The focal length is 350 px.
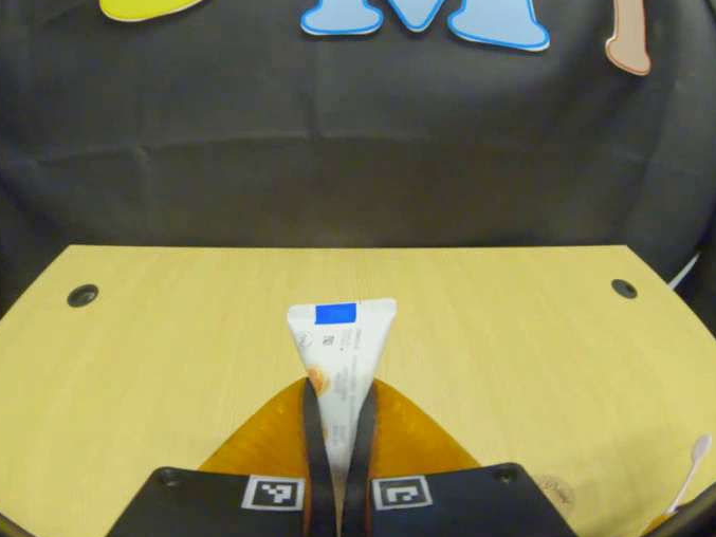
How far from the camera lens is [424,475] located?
7.4cm

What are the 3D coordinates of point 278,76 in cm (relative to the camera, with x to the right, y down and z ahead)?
(-12.0, -33.7, 43.6)

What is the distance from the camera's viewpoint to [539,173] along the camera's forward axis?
51.7cm

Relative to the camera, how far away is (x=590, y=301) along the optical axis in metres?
0.46

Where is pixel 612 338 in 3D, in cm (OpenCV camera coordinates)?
(36.8, 12.3, 37.7)

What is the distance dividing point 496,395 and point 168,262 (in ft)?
1.79

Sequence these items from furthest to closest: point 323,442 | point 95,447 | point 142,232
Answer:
point 142,232, point 95,447, point 323,442

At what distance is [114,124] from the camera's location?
45.9 cm

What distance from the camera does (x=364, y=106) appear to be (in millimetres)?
463

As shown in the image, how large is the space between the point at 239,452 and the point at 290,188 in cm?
50.8

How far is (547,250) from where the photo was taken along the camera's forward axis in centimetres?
59.7

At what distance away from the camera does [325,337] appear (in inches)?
5.44

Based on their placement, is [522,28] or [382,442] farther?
[522,28]

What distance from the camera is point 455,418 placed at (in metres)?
0.30

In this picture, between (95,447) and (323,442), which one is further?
(95,447)

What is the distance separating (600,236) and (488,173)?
1.078 feet

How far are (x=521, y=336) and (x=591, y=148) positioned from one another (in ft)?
1.38

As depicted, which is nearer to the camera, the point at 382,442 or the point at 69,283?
the point at 382,442

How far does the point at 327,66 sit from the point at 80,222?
0.65 meters

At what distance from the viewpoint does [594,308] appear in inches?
17.33

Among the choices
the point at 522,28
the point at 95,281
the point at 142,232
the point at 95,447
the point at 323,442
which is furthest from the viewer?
the point at 142,232

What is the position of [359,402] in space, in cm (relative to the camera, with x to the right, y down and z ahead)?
(0.1, 6.0, 12.4)

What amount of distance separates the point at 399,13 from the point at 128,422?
710mm
